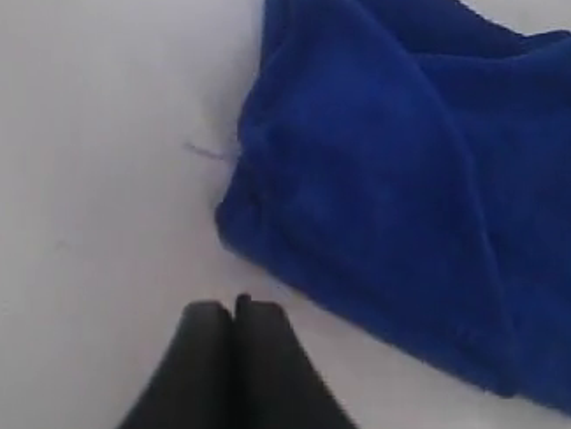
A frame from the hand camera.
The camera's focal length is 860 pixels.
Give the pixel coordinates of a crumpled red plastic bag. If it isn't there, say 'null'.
null

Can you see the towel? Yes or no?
yes

